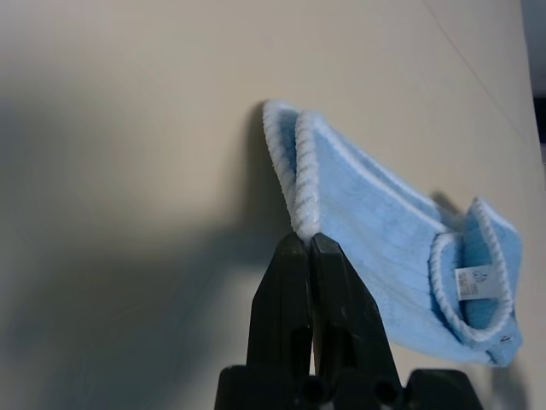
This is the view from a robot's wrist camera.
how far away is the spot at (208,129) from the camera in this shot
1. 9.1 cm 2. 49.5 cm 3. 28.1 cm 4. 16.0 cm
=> 4.
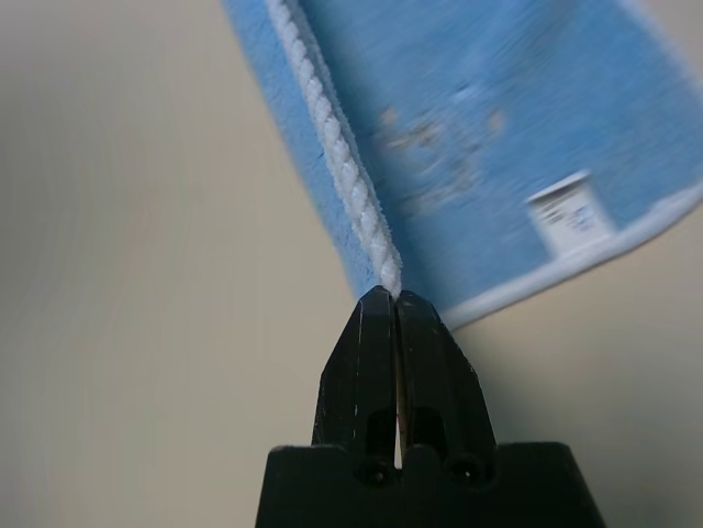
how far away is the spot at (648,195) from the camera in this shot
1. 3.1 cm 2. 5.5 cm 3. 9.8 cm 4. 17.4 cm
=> 4.
